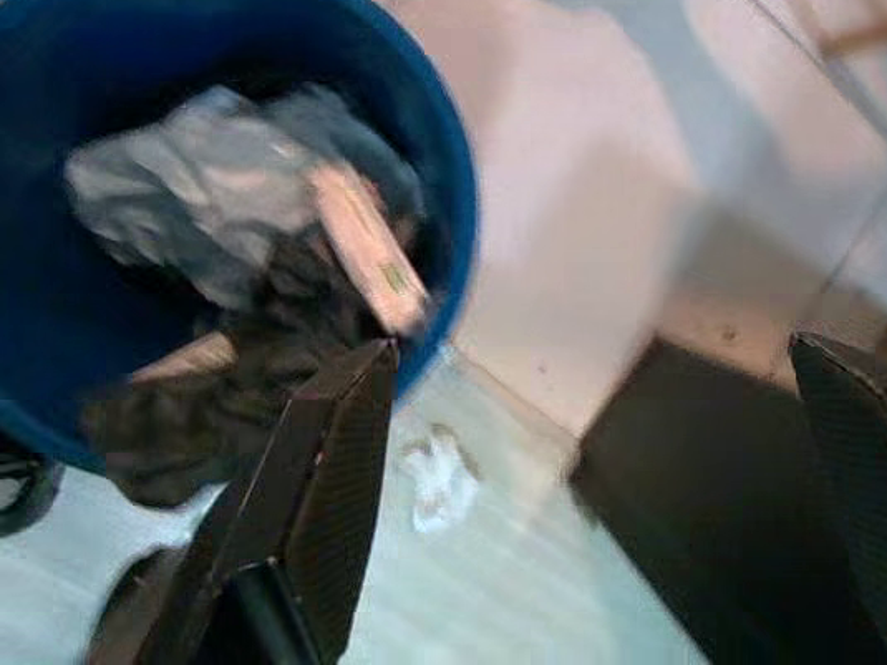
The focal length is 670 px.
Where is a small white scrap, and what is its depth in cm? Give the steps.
Position in the image: (443, 475)
Edge pixels: (431, 427), (450, 526)
Size in the image = √((450 - 431)² + (526 - 427)²) = 101 px
True size ≈ 10.0 cm
Distance from the camera = focal length · true size / size in the image = 670 · 10.0 / 101 = 66.3 cm
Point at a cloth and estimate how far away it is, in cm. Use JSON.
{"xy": [171, 436], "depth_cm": 36.6}
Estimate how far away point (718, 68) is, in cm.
72.9
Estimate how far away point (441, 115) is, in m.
0.402
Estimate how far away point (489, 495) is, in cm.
66.3
